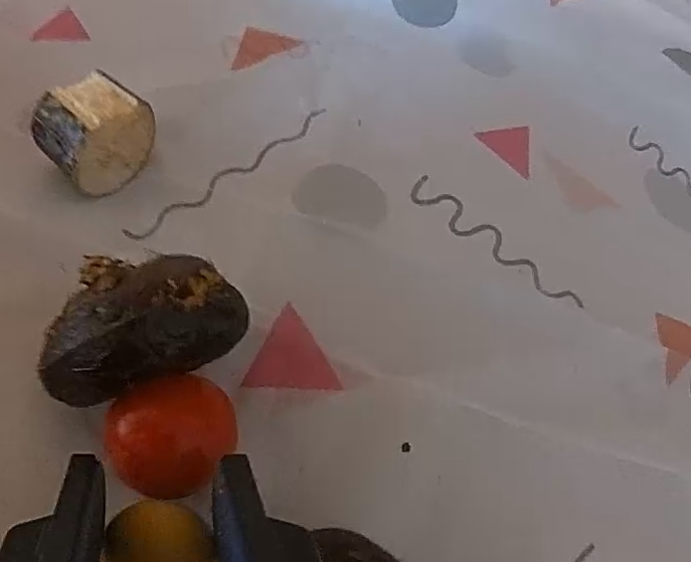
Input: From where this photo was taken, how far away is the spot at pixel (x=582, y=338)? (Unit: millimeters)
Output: 188 millimeters.
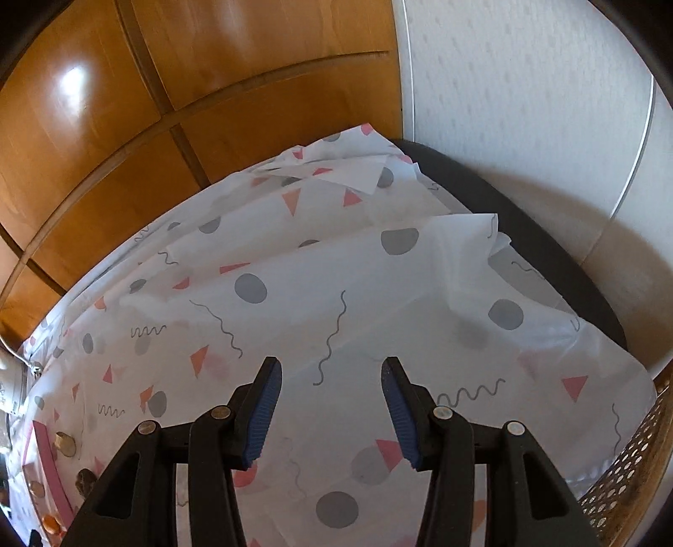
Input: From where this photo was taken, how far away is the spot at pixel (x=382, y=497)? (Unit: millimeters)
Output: 143 millimeters.
